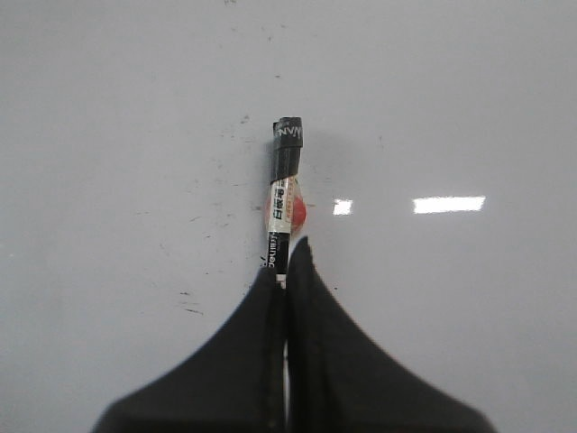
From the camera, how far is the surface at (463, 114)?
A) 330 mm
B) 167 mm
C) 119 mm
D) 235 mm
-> A
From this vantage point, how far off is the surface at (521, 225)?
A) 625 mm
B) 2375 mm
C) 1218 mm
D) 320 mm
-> D
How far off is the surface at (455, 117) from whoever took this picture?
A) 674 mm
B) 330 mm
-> B
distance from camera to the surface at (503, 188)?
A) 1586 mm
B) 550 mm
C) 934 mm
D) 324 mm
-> D
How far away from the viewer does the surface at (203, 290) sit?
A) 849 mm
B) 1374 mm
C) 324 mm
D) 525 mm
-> C
